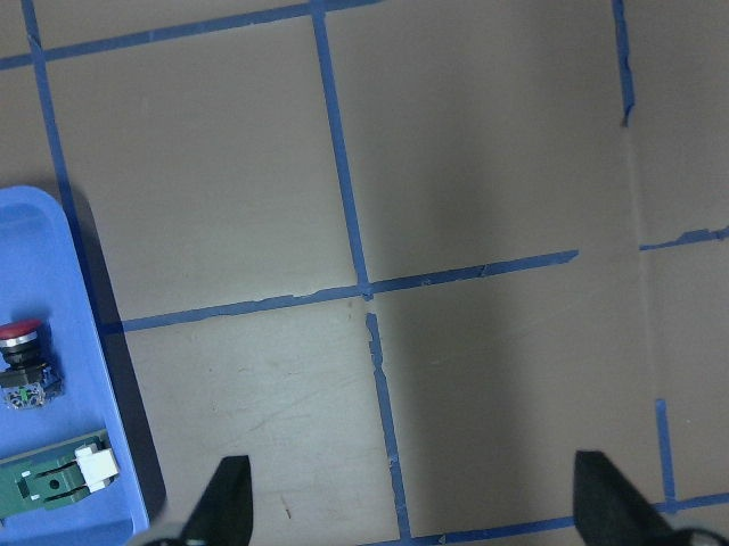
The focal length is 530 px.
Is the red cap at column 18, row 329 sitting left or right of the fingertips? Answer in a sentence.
Compared with the jaws, the red cap at column 18, row 329 is off to the left.

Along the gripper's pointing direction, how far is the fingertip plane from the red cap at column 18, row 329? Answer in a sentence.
Depth-wise, along the approach, the red cap at column 18, row 329 lies in front of the fingers by 27.4cm.

